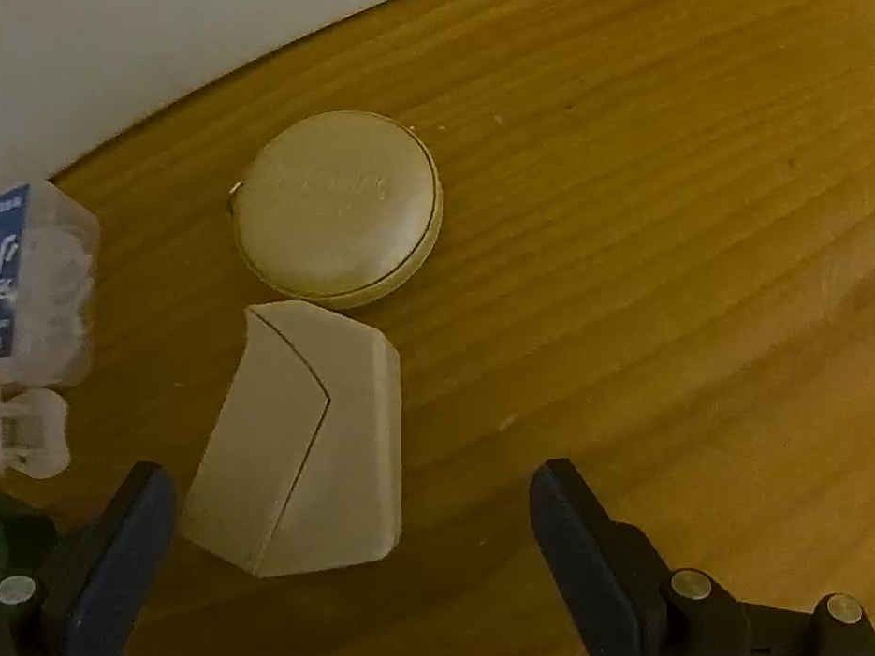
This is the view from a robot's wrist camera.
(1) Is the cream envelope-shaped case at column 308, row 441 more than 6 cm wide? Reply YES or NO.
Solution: NO
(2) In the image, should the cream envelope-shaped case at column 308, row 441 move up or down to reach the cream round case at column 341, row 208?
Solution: up
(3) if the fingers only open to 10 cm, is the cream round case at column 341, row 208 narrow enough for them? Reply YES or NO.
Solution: YES
